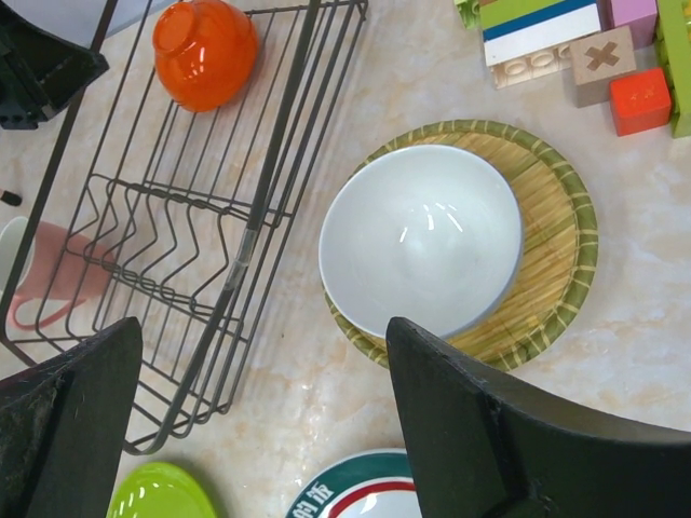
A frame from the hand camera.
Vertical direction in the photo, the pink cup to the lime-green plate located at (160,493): down.
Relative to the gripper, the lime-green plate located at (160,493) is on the left.
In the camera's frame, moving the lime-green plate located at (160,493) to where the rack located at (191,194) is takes 0.6 in right, 11.0 in up and 2.9 in forward.
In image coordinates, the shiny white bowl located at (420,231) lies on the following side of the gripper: right.
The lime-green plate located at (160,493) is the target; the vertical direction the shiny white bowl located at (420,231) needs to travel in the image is down.
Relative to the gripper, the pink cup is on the left.
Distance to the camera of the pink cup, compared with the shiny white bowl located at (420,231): farther.
